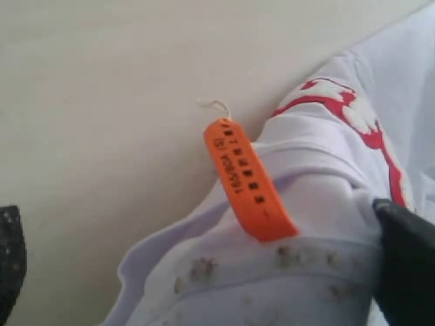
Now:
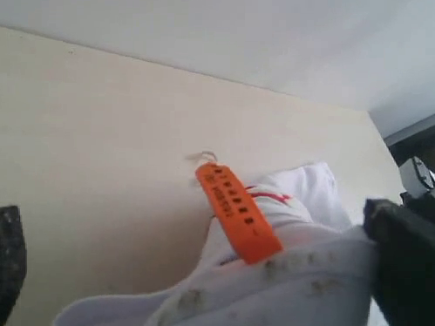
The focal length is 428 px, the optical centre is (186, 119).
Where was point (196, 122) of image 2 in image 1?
out of view
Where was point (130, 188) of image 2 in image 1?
[213, 67]
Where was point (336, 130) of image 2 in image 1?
out of view
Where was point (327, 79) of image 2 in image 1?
out of view
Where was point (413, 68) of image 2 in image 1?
out of view
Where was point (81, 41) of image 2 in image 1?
out of view
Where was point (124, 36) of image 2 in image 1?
out of view
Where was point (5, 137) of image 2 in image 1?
[63, 37]
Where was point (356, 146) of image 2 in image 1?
out of view
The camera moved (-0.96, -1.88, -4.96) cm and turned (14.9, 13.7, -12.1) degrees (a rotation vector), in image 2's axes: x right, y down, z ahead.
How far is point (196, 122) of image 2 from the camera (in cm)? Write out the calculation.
In image 1: out of view, so can't triangulate
Estimated depth ≈ 51.3 cm
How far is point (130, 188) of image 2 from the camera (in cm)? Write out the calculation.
In image 1: (213, 67)
Lens distortion: small
Without the rotation = (213, 67) rotated by (-14.9, -13.7, 12.1) degrees = (109, 175)
Shift in x = 109 - 130 = -21 px
Pixels from centre = 109 - 186 = -77 px
Depth = (focal length × move right - pixels from centre × move ahead) / shift = (428 × (-0.96) - (-77) × (-4.96)) / (-21) = (-410.88 - 381.92) / (-21) = -792.8 / (-21) = 37.8 cm
